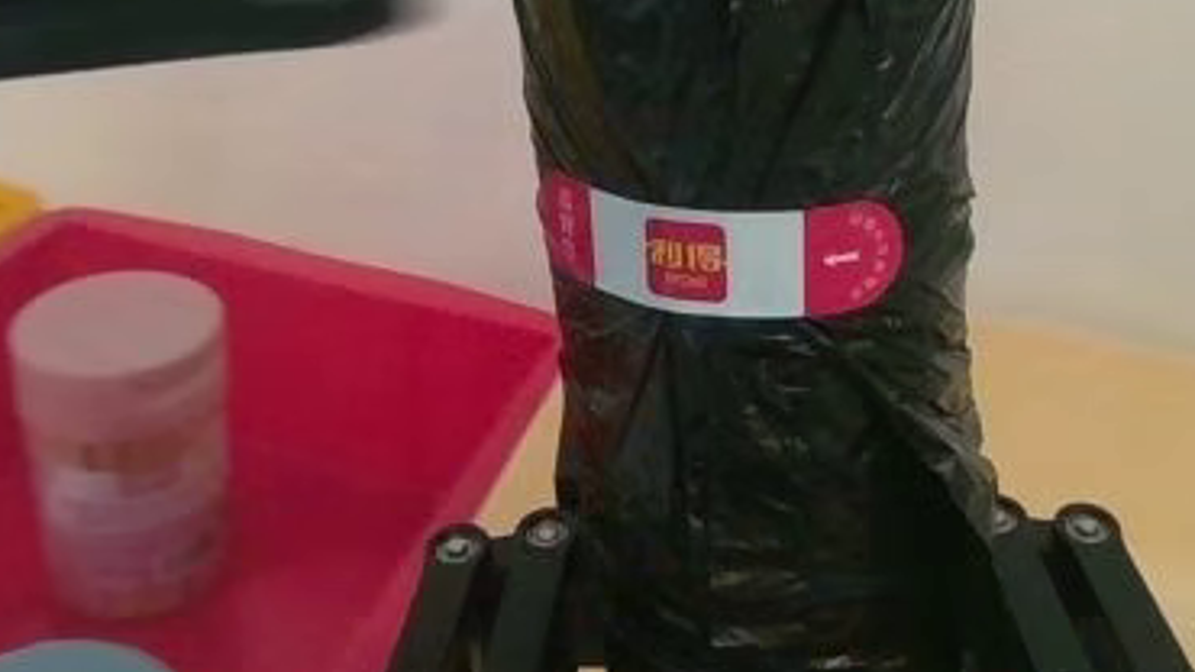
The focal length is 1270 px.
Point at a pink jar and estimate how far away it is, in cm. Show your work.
Position in the image: (114, 353)
Endpoints: (117, 273), (117, 615)
Apparent size = 615 - 273 = 342 px
Real size ≈ 8.9 cm
Depth = focal length × real size / apparent size = 1270 × 8.9 / 342 = 33.0 cm
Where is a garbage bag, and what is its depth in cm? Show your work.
Position in the image: (767, 476)
Endpoints: (526, 48), (969, 5)
Apparent size = √((969 - 526)² + (48 - 5)²) = 445 px
Real size ≈ 4.1 cm
Depth = focal length × real size / apparent size = 1270 × 4.1 / 445 = 11.7 cm
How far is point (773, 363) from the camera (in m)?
0.12
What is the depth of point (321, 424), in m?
0.39
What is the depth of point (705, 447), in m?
0.13
